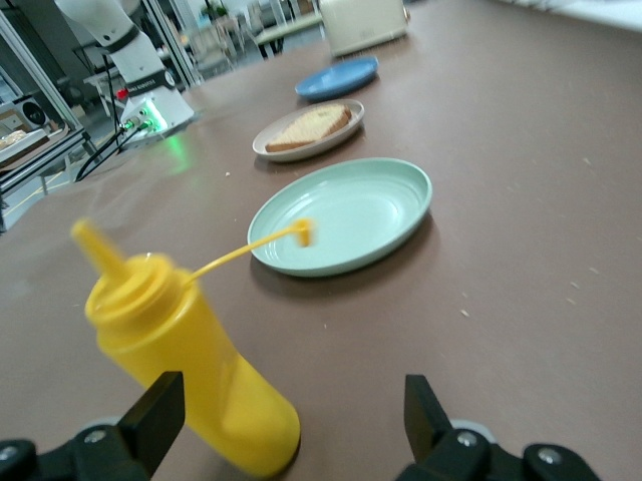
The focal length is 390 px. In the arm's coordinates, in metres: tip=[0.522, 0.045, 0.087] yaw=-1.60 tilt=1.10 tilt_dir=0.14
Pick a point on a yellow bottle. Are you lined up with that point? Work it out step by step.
Yellow bottle: at (154, 321)
Going straight down, the gripper lands at: (357, 477)
Error right in the picture ≈ -0.040 m
Error up in the picture ≈ 0.004 m
Picture right, in the arm's axes = (cos(yaw), sin(yaw)) = (cos(-1.60), sin(-1.60)) = (-0.029, -1.000)
Picture up, in the arm's axes = (-sin(yaw), cos(yaw)) = (1.000, -0.029)
Move = error right × picture right + error up × picture up = -0.040 × (-0.029, -1.000) + 0.004 × (1.000, -0.029) = (0.005, 0.040) m
New position = tip + move = (0.522, 0.045) + (0.005, 0.040) = (0.527, 0.085) m
Distance to move = √(0.005² + 0.040²) = 0.040 m
Lined up (within 0.02 m)? 0.040 ≥ 0.02, so no
